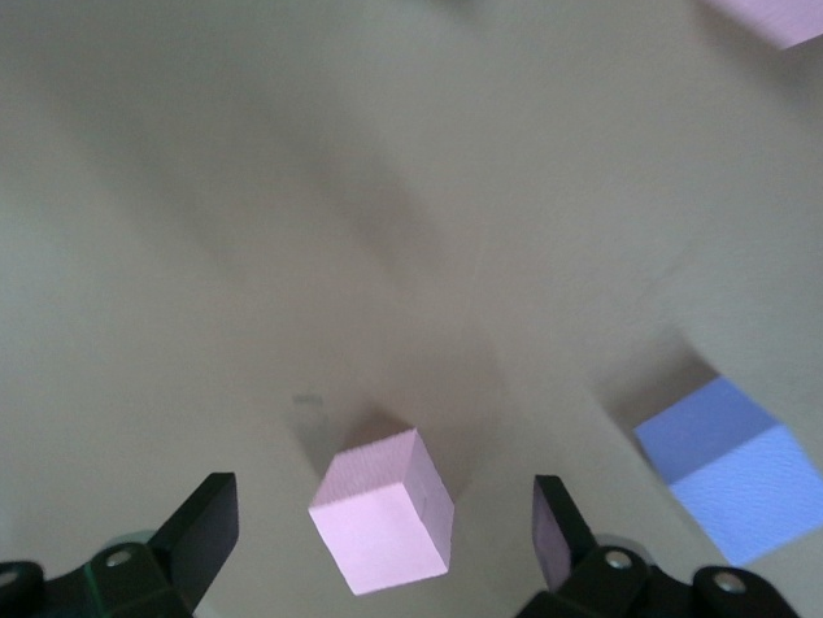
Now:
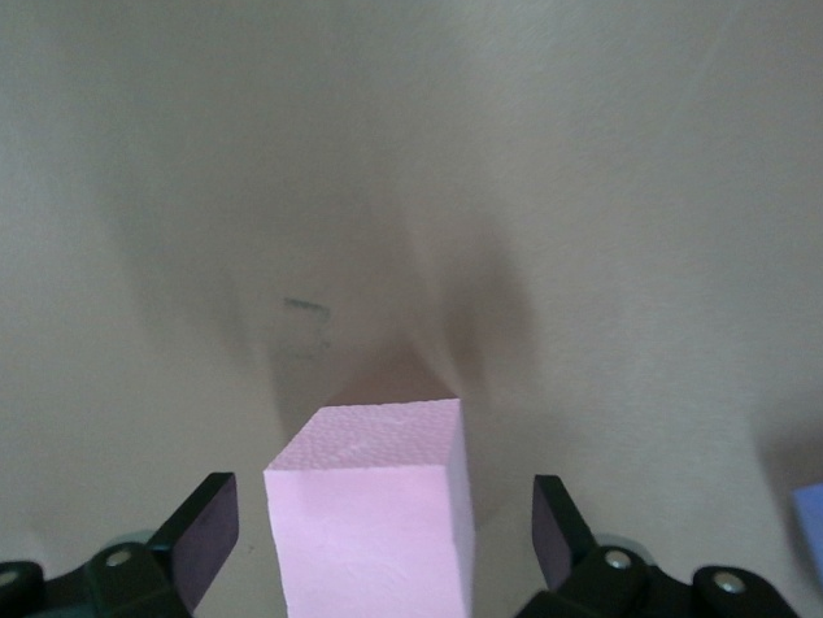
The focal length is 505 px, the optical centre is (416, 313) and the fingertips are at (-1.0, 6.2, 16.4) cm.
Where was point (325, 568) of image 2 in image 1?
[354, 553]
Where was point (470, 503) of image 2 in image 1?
[442, 488]
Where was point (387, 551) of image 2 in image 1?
[384, 535]
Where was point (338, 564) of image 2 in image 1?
[365, 548]
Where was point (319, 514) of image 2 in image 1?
[346, 525]
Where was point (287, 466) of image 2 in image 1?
[320, 504]
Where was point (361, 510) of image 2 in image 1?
[363, 518]
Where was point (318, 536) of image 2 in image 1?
[350, 536]
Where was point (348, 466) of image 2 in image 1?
[352, 495]
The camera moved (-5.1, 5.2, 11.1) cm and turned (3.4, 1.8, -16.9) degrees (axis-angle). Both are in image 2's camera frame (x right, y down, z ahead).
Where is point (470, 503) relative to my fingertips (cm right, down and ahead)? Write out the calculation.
Same point in image 1: (442, 488)
Lens distortion: small
Corrected for the turn = (442, 488) rotated by (-3.4, -1.8, 16.9) degrees = (369, 520)
Parallax in x = 369 − 470 = -101 px
Pixels from centre = 369 − 416 = -47 px
Depth = (focal length × move right − pixels from centre × move ahead) / parallax = (505 × (-5.1) − (-47) × 11.1) / (-101) = (-2575.5 − (-521.7)) / (-101) = -2053.8 / (-101) = 20.3 cm
Right of the camera = (x − centre x) × depth / focal length = (470 − 416) × 20.3 / 505 = 2.2 cm
Down from the camera = (y − centre y) × depth / focal length = (503 − 313) × 20.3 / 505 = 7.6 cm
Offset = (right, down, depth) − fingertips = (2.2, 7.6, 20.3) − (-1.0, 6.2, 16.4) = (3.2, 1.4, 3.9) cm
Between the fingers? no
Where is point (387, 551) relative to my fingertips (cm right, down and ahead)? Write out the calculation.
Same point in image 1: (384, 535)
Lens distortion: small
Corrected for the turn = (384, 535) rotated by (-3.4, -1.8, 16.9) degrees = (297, 550)
Parallax in x = 297 − 387 = -90 px
Pixels from centre = 297 − 416 = -119 px
Depth = (focal length × move right − pixels from centre × move ahead) / parallax = (505 × (-5.1) − (-119) × 11.1) / (-90) = (-2575.5 − (-1320.9)) / (-90) = -1254.6 / (-90) = 13.9 cm
Right of the camera = (x − centre x) × depth / focal length = (387 − 416) × 13.9 / 505 = -0.8 cm
Down from the camera = (y − centre y) × depth / focal length = (551 − 313) × 13.9 / 505 = 6.6 cm
Offset = (right, down, depth) − fingertips = (-0.8, 6.6, 13.9) − (-1.0, 6.2, 16.4) = (0.2, 0.4, -2.5) cm
Between the fingers? yes
